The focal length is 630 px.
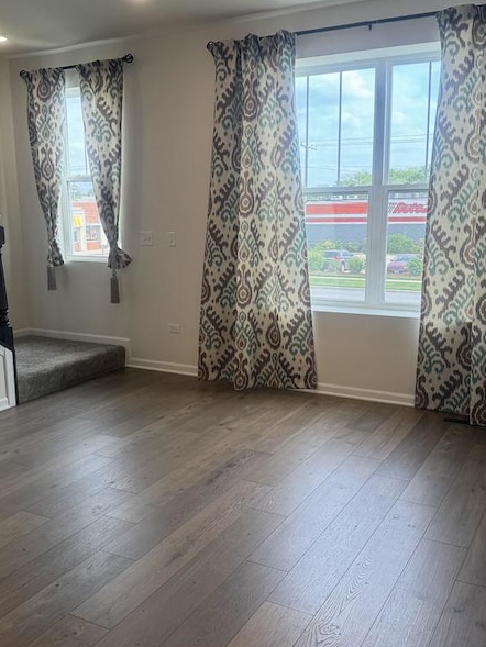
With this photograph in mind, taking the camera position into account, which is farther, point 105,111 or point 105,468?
point 105,111

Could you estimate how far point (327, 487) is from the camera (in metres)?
3.14

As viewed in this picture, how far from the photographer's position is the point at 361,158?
445 cm

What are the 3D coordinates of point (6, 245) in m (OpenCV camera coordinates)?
(-2.22, -0.73, 5.80)

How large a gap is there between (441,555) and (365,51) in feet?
10.7

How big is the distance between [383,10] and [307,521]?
3.29m

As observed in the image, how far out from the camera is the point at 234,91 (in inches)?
180

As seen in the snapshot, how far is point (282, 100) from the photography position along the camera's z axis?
4396 mm

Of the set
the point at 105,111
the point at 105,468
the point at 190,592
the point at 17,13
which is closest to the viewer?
the point at 190,592

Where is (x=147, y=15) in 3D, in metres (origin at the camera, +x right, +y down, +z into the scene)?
(-0.68, -2.20, 4.41)

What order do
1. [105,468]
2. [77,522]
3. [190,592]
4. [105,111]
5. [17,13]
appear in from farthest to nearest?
[105,111]
[17,13]
[105,468]
[77,522]
[190,592]

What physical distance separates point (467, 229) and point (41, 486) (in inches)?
116

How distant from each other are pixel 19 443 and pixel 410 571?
2.39m

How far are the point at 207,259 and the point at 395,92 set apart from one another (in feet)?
5.93

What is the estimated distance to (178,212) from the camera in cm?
505

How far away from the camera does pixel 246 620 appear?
2.12 meters

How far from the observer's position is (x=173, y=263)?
5.16 metres

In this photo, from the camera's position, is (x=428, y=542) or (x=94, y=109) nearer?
(x=428, y=542)

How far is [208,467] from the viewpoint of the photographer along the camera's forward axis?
11.1ft

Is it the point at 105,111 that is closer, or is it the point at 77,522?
the point at 77,522

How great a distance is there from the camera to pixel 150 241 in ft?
17.2

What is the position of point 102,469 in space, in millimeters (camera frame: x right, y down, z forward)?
(-751, 781, 3341)

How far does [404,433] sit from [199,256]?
2139 mm
